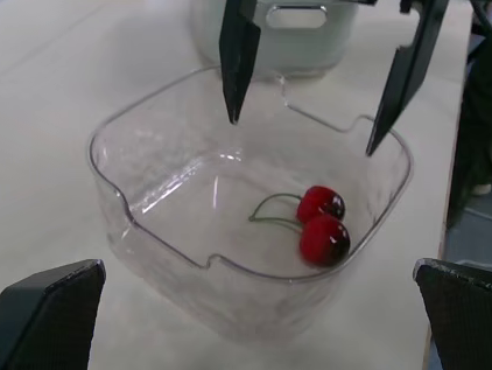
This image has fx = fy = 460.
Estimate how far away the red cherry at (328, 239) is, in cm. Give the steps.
Actual span ≈ 3.0 cm
Endpoints: (302, 255), (345, 229)
Apparent span = sqrt((345 - 302)^2 + (255 - 229)^2) = 50 px
Depth = focal length * actual span / apparent span = 460 * 3.0 / 50 = 27.6 cm
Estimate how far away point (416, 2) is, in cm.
20.8
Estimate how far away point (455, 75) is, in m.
0.472
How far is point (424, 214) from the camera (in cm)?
33.3
